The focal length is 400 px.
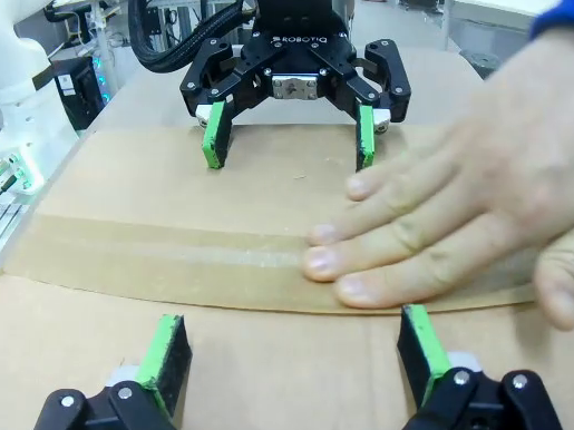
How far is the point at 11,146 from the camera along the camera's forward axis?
0.561 metres

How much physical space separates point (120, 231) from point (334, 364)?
136 millimetres

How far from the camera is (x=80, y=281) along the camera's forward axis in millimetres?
186

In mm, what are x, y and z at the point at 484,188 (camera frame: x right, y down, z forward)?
(80, -10, 150)

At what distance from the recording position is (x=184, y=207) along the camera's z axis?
0.225m

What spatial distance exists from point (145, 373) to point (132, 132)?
8.84 inches

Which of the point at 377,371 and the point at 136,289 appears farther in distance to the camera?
the point at 136,289

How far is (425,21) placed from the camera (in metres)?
3.766

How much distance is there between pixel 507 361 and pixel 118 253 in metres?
0.194

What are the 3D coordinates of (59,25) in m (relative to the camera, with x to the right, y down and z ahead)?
(-2.380, -1.991, 3.445)

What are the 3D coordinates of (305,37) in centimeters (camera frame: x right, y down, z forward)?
(1.4, -13.0, 27.6)

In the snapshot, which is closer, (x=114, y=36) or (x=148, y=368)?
(x=148, y=368)

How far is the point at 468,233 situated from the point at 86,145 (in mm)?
264

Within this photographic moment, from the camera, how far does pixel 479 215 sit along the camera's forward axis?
0.155m

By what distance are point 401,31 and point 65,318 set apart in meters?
3.936

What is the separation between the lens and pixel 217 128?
9.50 inches

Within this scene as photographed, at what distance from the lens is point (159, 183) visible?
0.242 metres

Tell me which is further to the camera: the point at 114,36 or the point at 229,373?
the point at 114,36

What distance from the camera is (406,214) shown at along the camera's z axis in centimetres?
17.6

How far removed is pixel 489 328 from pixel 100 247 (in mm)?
199

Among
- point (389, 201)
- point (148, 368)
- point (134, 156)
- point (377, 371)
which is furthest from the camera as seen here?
point (134, 156)

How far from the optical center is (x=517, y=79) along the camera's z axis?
0.149 m

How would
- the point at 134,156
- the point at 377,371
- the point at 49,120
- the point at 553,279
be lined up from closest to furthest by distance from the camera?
the point at 553,279, the point at 377,371, the point at 134,156, the point at 49,120
